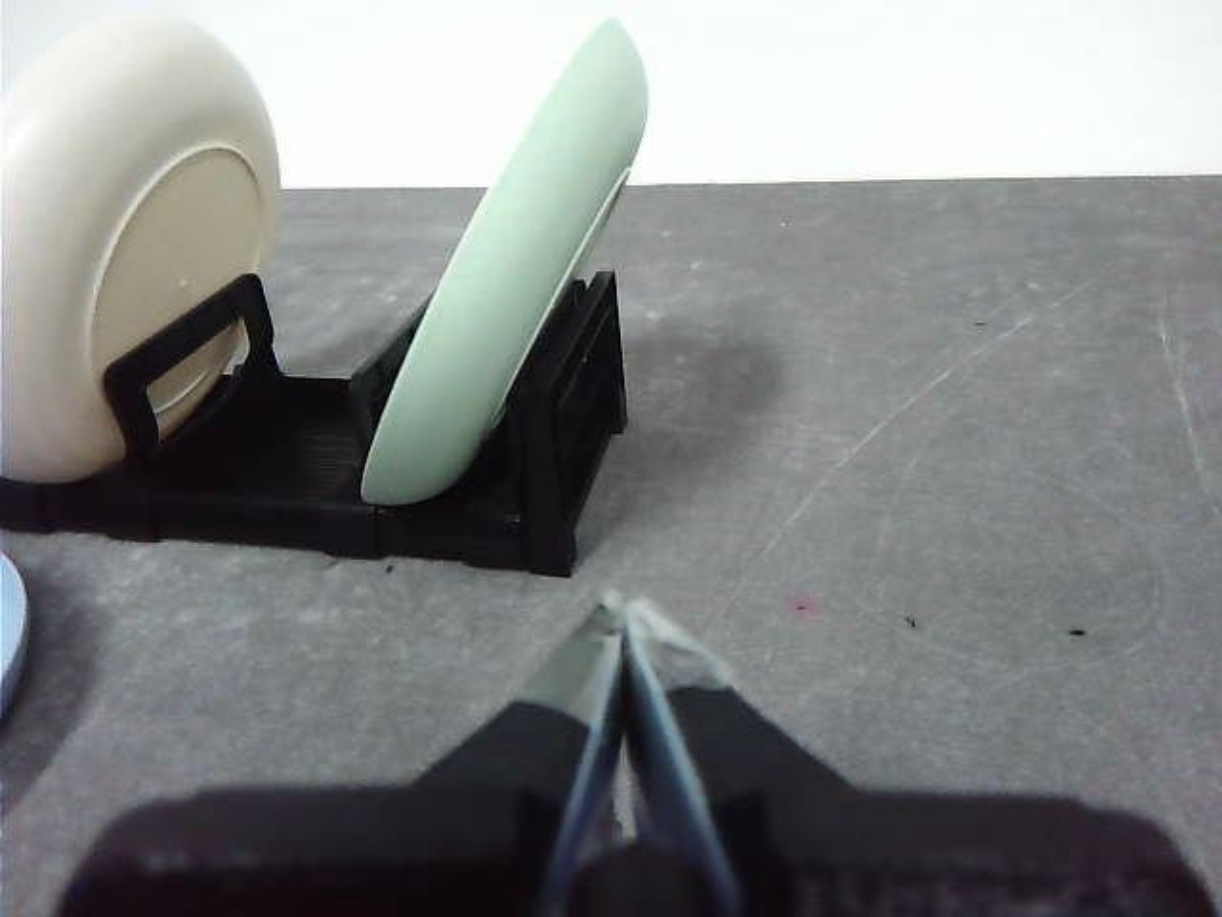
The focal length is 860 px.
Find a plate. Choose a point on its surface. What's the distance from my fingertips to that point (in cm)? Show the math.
Where the fingertips would meet: pixel (625, 622), depth ~ 13.4 cm
Plate: pixel (541, 218), depth ~ 24.8 cm
Ahead = object depth - fingertip depth = 24.8 - 13.4 = 11.4 cm
Right of the fingertips ~ -2.4 cm
Down from the fingertips ~ -9.4 cm
Total distance = sqrt(ahead**2 + right**2 + down**2) = sqrt(11.4**2 + (-2.4)**2 + (-9.4)**2) = 15.0 cm
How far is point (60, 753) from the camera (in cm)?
27.4
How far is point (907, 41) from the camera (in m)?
0.68
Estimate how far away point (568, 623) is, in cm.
31.0
